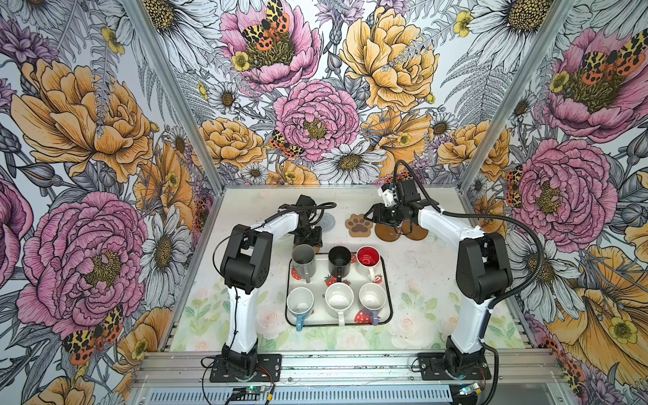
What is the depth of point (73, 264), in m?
0.561
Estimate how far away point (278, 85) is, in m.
0.927
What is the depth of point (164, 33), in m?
0.800
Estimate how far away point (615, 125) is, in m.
0.614
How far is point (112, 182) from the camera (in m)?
0.665
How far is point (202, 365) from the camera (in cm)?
74.3
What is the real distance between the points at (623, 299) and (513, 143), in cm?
58.7
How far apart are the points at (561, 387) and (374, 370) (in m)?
0.530
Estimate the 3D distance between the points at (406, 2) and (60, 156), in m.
0.962
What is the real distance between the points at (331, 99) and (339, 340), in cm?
84.2
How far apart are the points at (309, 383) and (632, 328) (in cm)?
79.2
